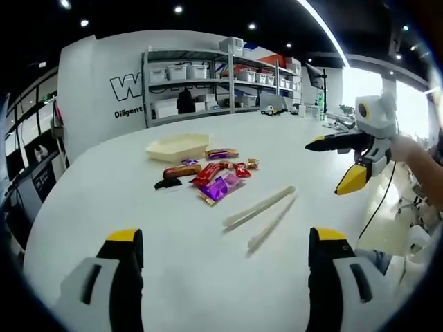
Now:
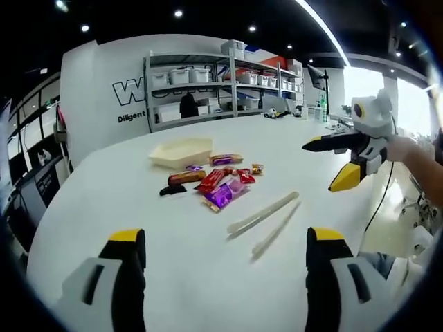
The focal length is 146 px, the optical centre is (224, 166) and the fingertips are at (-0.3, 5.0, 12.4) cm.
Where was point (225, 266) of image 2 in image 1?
[220, 260]
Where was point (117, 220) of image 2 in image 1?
[113, 215]
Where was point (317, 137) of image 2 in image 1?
[320, 137]
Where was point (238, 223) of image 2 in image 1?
[234, 216]
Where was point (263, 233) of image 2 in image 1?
[259, 226]
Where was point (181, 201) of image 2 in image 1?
[176, 194]
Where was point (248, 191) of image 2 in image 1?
[243, 185]
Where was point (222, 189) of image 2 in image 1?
[217, 183]
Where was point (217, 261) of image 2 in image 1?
[213, 255]
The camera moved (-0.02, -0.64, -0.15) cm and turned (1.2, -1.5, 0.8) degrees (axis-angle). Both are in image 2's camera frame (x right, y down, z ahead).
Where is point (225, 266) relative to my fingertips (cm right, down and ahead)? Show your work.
Match in image 1: (220, 260)
Lens distortion: too large to triangulate
Depth ≈ 13.6 cm
Right of the camera ≈ 0.1 cm
Down from the camera ≈ 11.3 cm
Offset = (right, down, depth) − fingertips = (0.1, 11.3, 13.6) − (-0.3, 5.0, 12.4) = (0.4, 6.3, 1.2) cm
Between the fingers? no
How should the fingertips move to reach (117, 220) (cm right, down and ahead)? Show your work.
Match in image 1: (113, 215)
Lens distortion: too large to triangulate
Depth ≈ 19.6 cm
Right of the camera ≈ -19.2 cm
Down from the camera ≈ 9.7 cm
Offset = (right, down, depth) − fingertips = (-19.2, 9.7, 19.6) − (-0.3, 5.0, 12.4) = (-18.9, 4.7, 7.2) cm
Between the fingers? no
